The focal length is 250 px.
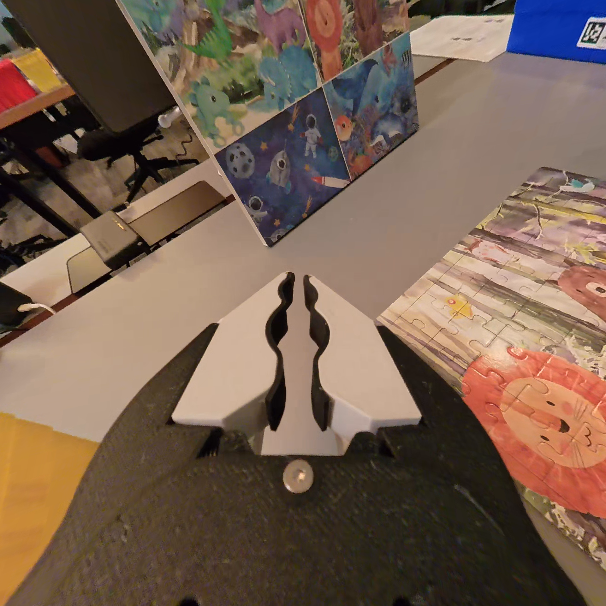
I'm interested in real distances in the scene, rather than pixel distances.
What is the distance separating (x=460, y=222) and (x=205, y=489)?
30.9 cm

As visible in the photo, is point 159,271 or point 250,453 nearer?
point 250,453

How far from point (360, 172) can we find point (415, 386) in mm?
346

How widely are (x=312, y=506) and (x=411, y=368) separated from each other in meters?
0.049

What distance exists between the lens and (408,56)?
0.326 m

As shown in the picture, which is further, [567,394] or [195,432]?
[567,394]

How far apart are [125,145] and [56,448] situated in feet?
6.762

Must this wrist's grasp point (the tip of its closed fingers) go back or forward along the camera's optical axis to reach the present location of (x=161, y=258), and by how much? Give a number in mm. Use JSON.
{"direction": "forward", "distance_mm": 198}

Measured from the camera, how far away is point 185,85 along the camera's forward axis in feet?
0.701

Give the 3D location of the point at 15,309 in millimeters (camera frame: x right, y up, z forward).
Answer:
(-378, -9, 335)

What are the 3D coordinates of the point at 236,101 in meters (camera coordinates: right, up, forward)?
(-0.062, 0.189, 0.239)

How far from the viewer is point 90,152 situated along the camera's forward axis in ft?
5.057

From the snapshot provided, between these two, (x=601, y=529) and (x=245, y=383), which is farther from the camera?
(x=601, y=529)

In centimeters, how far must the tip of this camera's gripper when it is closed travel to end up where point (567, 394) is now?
18.8

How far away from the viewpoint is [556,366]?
17.6cm

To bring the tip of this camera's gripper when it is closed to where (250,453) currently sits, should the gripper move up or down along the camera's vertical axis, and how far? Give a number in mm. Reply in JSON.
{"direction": "down", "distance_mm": 49}

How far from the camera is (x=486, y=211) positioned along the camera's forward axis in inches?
10.52

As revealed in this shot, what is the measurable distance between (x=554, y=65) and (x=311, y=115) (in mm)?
430

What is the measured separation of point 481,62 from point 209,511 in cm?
71.5

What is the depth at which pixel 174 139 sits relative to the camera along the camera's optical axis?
2601 millimetres

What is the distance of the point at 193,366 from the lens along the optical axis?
7.8 centimetres

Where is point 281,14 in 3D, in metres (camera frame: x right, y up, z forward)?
(-0.020, 0.267, 0.235)

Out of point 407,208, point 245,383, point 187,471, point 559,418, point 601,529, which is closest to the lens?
point 187,471

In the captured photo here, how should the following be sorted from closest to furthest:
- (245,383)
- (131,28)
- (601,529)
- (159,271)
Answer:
(245,383) → (601,529) → (131,28) → (159,271)

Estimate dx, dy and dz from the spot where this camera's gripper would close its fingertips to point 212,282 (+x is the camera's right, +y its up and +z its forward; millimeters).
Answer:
(-107, 9, 149)

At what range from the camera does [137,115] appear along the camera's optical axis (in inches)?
8.82

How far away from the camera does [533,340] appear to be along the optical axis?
0.618ft
